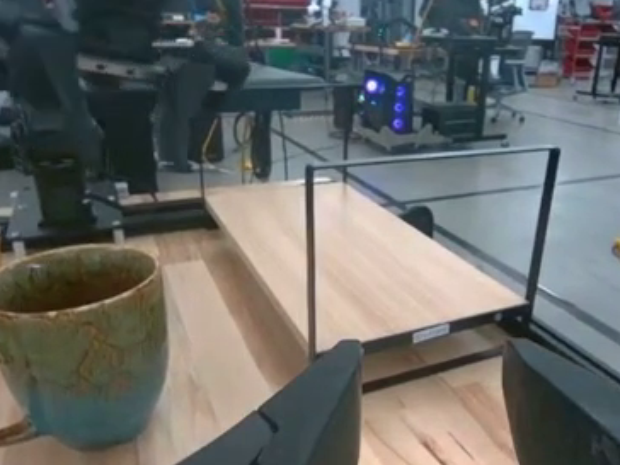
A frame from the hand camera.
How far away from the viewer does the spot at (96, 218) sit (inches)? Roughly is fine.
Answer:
29 in
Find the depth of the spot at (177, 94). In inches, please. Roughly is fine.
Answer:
17 in
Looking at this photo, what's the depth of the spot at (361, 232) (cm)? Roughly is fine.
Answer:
62 cm
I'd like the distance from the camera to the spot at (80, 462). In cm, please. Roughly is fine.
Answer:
37 cm
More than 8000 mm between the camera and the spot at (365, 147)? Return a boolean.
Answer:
False
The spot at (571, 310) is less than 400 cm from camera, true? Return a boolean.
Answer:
True
